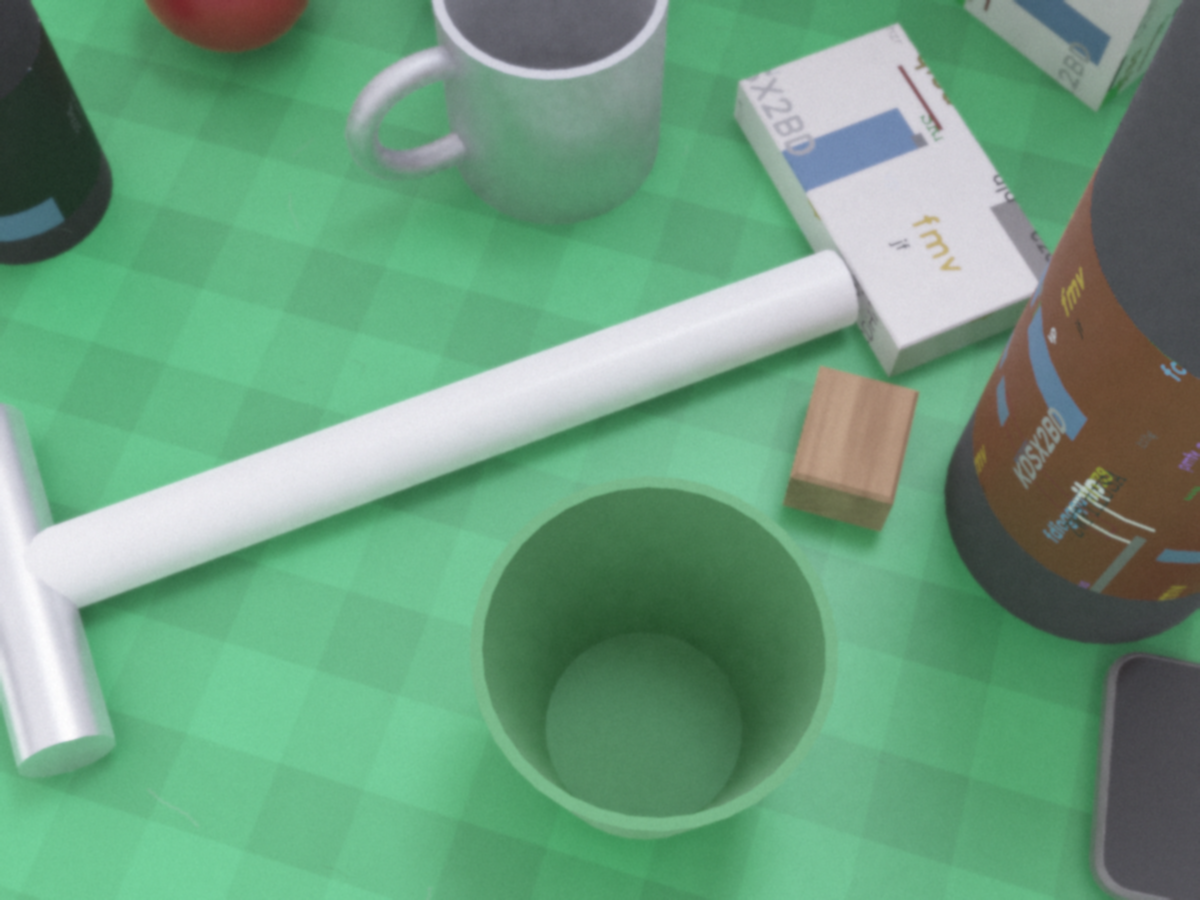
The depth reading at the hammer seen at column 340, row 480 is 45.8 cm.
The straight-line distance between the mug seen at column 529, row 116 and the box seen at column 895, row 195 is 12.3 cm.
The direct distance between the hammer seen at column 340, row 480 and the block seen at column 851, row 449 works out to 15.2 cm.
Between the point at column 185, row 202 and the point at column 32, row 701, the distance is 18.3 cm.
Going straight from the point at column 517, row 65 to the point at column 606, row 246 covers 7.8 cm.
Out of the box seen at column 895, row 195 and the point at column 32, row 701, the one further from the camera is the box seen at column 895, row 195.
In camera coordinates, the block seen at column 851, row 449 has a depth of 46.1 cm.
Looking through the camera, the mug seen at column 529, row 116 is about 46.9 cm away.
